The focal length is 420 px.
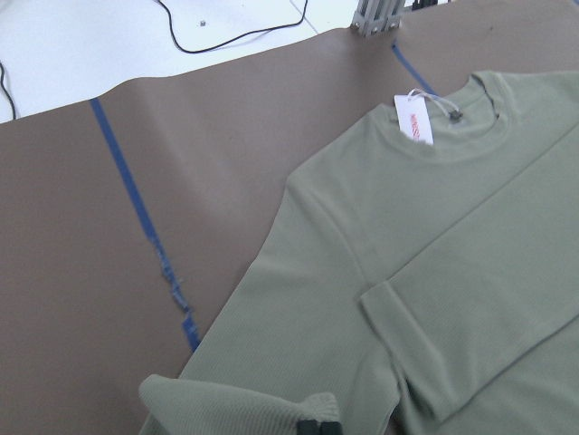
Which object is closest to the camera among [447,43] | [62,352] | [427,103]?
[62,352]

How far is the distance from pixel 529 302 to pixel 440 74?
0.331 metres

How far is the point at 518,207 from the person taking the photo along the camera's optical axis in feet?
1.573

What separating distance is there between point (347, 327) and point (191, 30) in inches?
23.22

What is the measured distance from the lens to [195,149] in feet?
1.537

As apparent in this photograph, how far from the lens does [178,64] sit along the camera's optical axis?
68.0cm

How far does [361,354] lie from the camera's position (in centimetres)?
37.5

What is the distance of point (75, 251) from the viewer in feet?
1.284

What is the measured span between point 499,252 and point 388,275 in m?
0.130

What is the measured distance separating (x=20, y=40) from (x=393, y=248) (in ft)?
2.170

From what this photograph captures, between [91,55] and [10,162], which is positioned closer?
[10,162]

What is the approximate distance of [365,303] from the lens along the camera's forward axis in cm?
39.9

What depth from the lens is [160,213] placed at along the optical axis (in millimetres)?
422

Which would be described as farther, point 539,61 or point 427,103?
point 539,61

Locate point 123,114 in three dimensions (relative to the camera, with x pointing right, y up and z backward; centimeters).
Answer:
(-19.0, 12.0, -48.0)

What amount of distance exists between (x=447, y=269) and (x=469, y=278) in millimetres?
23

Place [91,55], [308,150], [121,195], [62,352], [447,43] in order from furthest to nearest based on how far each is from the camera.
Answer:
[91,55], [447,43], [308,150], [121,195], [62,352]

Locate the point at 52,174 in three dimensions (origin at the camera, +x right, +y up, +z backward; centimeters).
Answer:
(-24.3, 4.6, -42.9)

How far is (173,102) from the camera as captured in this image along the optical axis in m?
0.498

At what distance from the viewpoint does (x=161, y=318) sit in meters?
0.370

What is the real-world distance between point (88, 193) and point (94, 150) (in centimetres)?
5.5

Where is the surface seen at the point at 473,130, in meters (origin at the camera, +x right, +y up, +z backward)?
(0.234, 0.113, -0.537)
